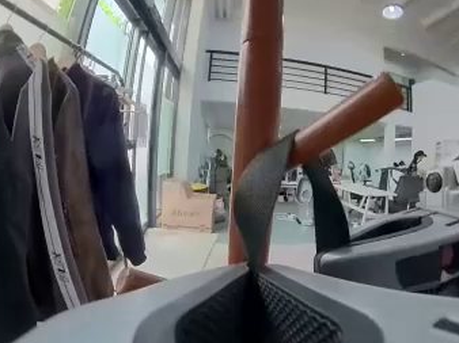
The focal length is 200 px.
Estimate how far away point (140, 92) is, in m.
1.944
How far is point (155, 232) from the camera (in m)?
2.601
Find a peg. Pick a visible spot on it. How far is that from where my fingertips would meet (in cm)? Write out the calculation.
Where the fingertips would meet: pixel (259, 261), depth ≈ 11.0 cm
Peg: pixel (352, 114), depth ≈ 9.2 cm
Ahead = object depth - fingertip depth = 9.2 - 11.0 = -1.8 cm
Right of the fingertips ≈ 4.4 cm
Down from the fingertips ≈ -7.9 cm
Straight-line distance = √(ahead² + right² + down²) = √((-1.8)² + 4.4² + (-7.9)²) = 9.2 cm
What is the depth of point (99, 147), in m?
0.586
